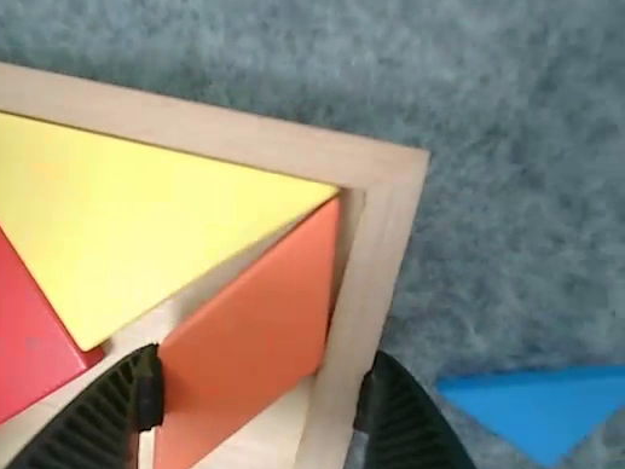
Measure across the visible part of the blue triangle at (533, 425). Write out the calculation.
Physical size ≈ 2.3 cm
Edges: (530, 370), (535, 461)
Size in the image = √((535 − 530)² + (461 − 370)²) = 91 px
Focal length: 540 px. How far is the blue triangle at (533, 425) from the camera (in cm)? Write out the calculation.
Distance from the camera = focal length × physical size / size in the image = 540 × 2.3 / 91 = 13.6 cm
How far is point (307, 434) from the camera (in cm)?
12.8
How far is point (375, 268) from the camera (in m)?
0.12
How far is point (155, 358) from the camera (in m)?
0.12
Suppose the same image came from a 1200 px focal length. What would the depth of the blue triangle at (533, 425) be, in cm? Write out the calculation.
Distance from the camera = focal length × physical size / size in the image = 1200 × 2.3 / 91 = 30.3 cm
